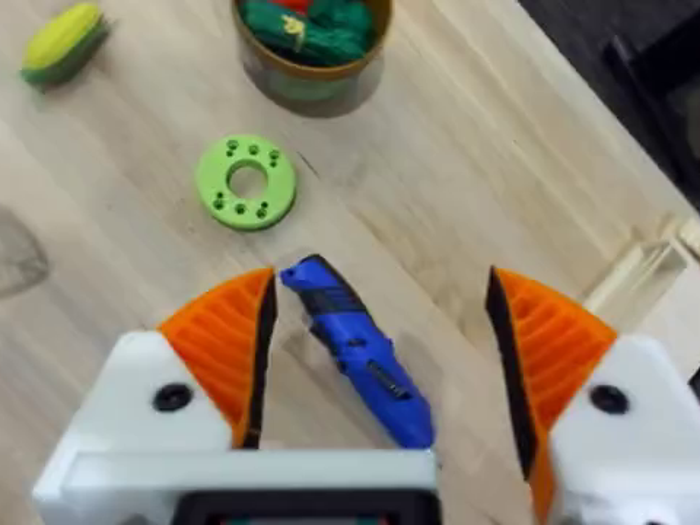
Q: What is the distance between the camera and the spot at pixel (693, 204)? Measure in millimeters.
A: 1601 millimeters.
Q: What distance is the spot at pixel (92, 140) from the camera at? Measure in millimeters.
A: 492 millimeters.
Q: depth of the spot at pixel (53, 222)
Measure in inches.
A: 18.8 inches.
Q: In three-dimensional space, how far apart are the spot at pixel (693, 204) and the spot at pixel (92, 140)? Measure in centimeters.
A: 170.9 centimeters.
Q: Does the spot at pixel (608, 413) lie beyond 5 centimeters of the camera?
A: Yep.
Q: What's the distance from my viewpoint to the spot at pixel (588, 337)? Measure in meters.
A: 0.151 meters.
